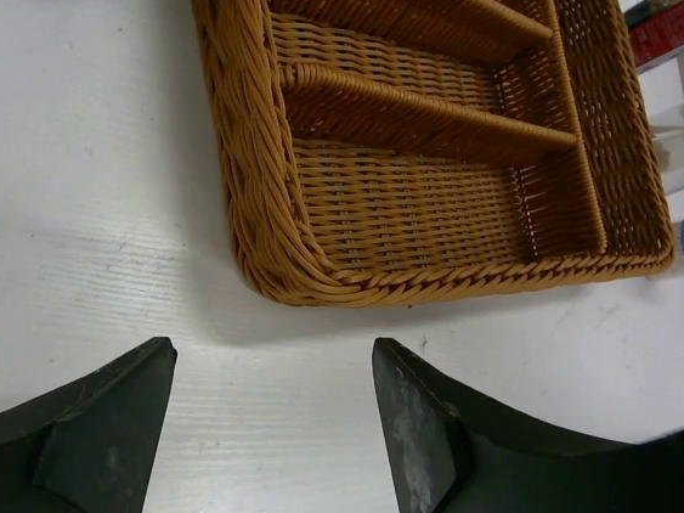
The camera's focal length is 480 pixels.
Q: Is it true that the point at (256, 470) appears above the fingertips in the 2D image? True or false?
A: False.
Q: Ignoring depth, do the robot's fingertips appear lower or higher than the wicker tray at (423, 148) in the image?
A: Lower.
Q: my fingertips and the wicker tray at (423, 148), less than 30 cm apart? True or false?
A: True.
